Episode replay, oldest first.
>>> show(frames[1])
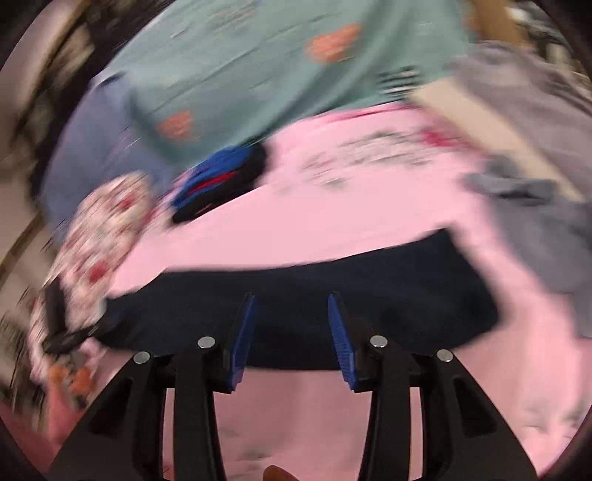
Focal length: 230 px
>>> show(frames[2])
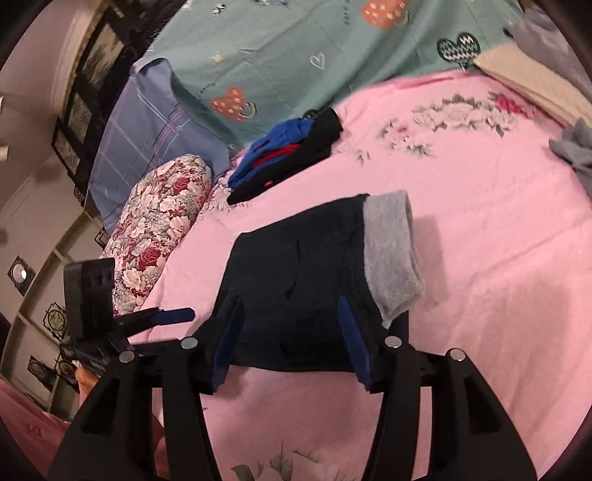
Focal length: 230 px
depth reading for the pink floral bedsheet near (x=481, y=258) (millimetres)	144
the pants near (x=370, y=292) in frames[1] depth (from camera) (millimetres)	209
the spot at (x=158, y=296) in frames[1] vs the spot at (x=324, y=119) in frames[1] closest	spot at (x=158, y=296) in frames[1]
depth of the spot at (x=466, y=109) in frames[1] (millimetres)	302
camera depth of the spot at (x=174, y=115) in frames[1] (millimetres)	634
